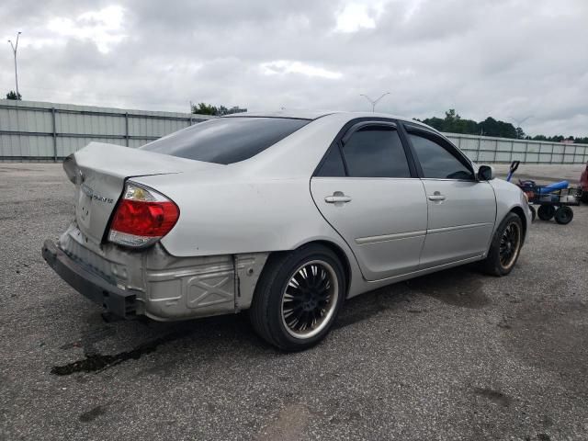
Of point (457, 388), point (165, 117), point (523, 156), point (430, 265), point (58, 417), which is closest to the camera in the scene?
point (58, 417)

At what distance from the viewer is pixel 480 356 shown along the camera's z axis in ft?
9.68

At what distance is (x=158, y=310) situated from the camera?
7.70 feet

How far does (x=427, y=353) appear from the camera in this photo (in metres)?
2.97

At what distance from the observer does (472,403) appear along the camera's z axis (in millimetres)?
2422

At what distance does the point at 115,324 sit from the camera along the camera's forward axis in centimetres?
315

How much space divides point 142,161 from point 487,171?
315 cm

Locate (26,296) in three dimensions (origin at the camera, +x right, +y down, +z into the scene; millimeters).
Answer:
(-2164, 612, 3650)

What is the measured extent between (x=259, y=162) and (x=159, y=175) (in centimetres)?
60

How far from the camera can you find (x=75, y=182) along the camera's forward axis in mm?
2941

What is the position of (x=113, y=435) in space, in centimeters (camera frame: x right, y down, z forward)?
(-82, 98, 205)

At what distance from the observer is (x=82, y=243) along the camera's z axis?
276 cm

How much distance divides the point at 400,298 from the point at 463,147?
3969cm

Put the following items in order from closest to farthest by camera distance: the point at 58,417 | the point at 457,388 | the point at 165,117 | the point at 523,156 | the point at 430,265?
the point at 58,417
the point at 457,388
the point at 430,265
the point at 165,117
the point at 523,156

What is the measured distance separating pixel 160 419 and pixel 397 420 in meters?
1.16

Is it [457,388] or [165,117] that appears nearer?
[457,388]

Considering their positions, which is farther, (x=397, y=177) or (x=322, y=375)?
(x=397, y=177)

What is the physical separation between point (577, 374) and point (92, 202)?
3.11m

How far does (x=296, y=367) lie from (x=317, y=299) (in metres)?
0.46

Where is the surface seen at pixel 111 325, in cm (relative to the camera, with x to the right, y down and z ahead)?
(-127, 73, 314)

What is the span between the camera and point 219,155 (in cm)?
287

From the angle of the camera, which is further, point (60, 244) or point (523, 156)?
point (523, 156)

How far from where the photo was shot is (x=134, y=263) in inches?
92.7
